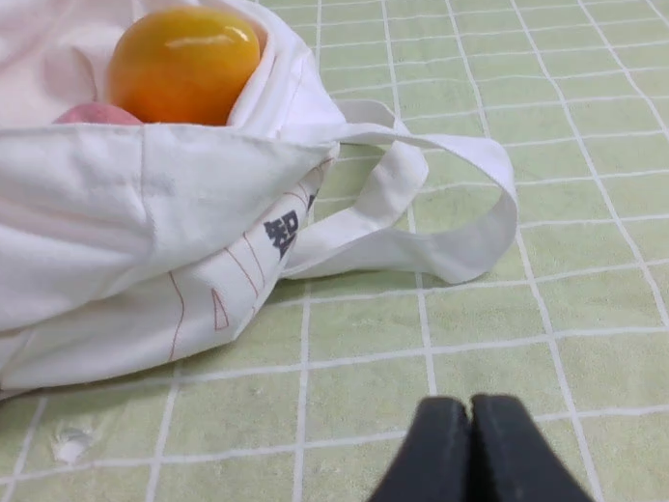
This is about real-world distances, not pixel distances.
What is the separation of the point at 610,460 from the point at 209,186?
0.539ft

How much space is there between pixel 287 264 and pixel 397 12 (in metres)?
0.329

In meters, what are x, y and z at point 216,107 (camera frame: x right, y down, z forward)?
(-0.049, -0.060, 0.373)

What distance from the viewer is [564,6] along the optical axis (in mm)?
622

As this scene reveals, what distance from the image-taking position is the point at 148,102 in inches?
14.71

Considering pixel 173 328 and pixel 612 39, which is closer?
pixel 173 328

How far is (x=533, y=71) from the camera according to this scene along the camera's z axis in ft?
1.767

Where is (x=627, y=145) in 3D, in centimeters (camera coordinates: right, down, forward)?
(15.7, -5.7, 45.7)

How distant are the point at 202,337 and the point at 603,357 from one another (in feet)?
0.492

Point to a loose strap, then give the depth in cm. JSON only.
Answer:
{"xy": [423, 209], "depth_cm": 41.8}

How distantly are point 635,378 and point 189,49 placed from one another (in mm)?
221

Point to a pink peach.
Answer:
[97, 115]

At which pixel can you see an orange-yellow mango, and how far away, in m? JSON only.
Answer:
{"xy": [183, 65], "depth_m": 0.366}

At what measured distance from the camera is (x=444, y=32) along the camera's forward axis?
0.600m

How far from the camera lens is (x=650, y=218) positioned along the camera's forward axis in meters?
0.399

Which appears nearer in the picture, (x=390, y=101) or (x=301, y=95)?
(x=301, y=95)

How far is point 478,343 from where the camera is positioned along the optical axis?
34.0cm

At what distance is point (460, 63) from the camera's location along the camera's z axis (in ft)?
1.831

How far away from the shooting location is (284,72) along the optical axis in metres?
0.369

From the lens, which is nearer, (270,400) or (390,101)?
(270,400)

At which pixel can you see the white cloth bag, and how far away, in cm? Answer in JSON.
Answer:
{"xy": [44, 247], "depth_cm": 28.8}
